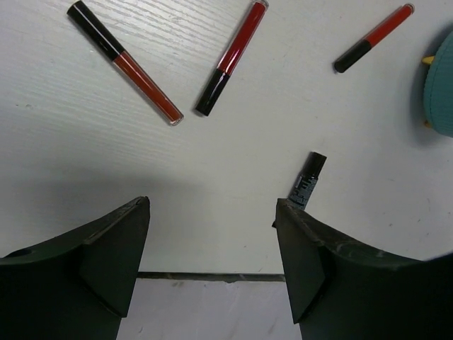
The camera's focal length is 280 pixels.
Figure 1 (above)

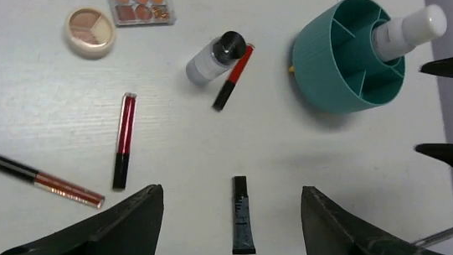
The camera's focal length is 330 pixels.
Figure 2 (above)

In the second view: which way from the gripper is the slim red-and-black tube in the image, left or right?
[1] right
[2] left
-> 2
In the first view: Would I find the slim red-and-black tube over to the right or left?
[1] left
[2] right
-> 2
